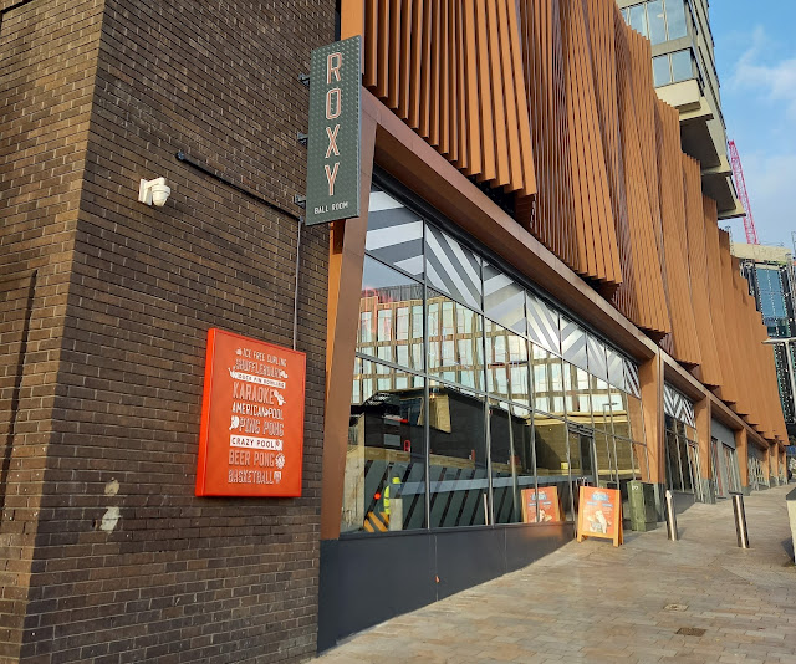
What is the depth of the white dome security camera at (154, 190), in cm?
554.7
